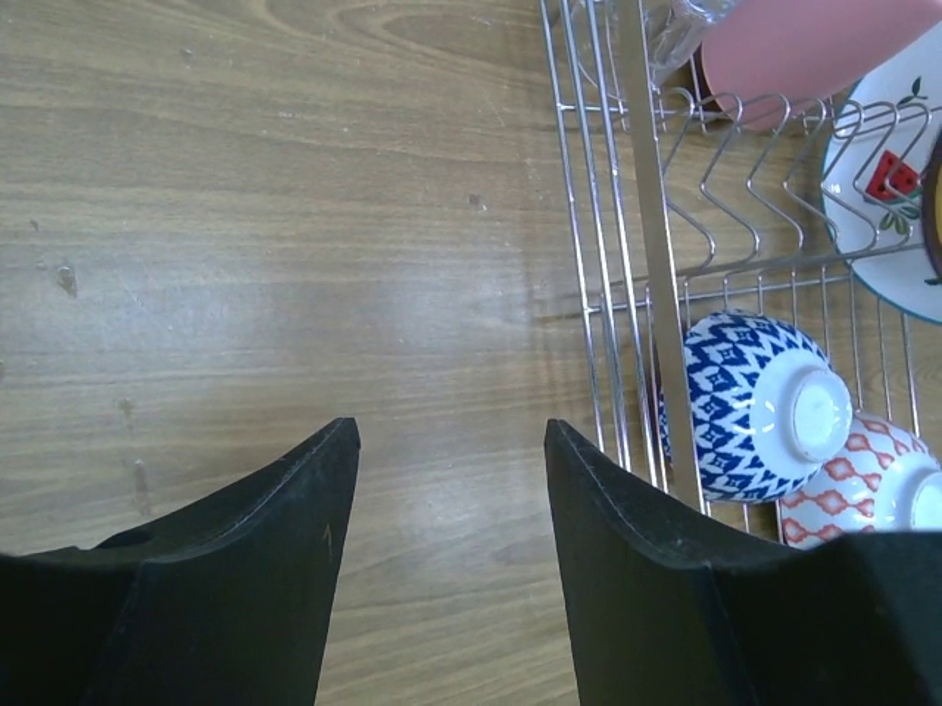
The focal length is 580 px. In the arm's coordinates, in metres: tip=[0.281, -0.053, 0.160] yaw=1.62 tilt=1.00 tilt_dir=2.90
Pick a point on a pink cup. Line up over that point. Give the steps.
Pink cup: at (802, 50)
Spot straight below the gripper: (342, 414)
Offset right in the picture ≈ 0.214 m
Offset up in the picture ≈ 0.187 m
Picture right, in the arm's axes = (cos(yaw), sin(yaw)) = (cos(1.62), sin(1.62)) = (-0.049, 0.999)
Picture up, in the arm's axes = (-sin(yaw), cos(yaw)) = (-0.999, -0.049)
Move = offset right × picture right + offset up × picture up = 0.214 × (-0.049, 0.999) + 0.187 × (-0.999, -0.049) = (-0.197, 0.205) m
New position = tip + move = (0.281, -0.053) + (-0.197, 0.205) = (0.084, 0.152) m
Distance to move = √((-0.197)² + 0.205²) = 0.284 m
Lined up before moving (within 0.02 m)? 0.284 ≥ 0.02, so no
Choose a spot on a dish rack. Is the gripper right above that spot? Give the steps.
Dish rack: at (714, 224)
Spot straight below the gripper: (342, 414)
Offset right in the picture ≈ 0.240 m
Offset up in the picture ≈ 0.122 m
Picture right, in the arm's axes = (cos(yaw), sin(yaw)) = (cos(1.62), sin(1.62)) = (-0.049, 0.999)
Picture up, in the arm's axes = (-sin(yaw), cos(yaw)) = (-0.999, -0.049)
Move = offset right × picture right + offset up × picture up = 0.240 × (-0.049, 0.999) + 0.122 × (-0.999, -0.049) = (-0.134, 0.234) m
New position = tip + move = (0.281, -0.053) + (-0.134, 0.234) = (0.147, 0.181) m
Distance to move = √((-0.134)² + 0.234²) = 0.270 m
Lined up (within 0.02 m)? 0.270 ≥ 0.02, so no
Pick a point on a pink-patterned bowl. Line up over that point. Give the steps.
Pink-patterned bowl: at (880, 486)
Spot straight below the gripper: (342, 414)
Offset right in the picture ≈ 0.297 m
Offset up in the picture ≈ -0.044 m
Picture right, in the arm's axes = (cos(yaw), sin(yaw)) = (cos(1.62), sin(1.62)) = (-0.049, 0.999)
Picture up, in the arm's axes = (-sin(yaw), cos(yaw)) = (-0.999, -0.049)
Move = offset right × picture right + offset up × picture up = 0.297 × (-0.049, 0.999) + (-0.044) × (-0.999, -0.049) = (0.029, 0.299) m
New position = tip + move = (0.281, -0.053) + (0.029, 0.299) = (0.310, 0.246) m
Distance to move = √(0.029² + 0.299²) = 0.300 m
Lined up before moving (within 0.02 m)? 0.300 ≥ 0.02, so no
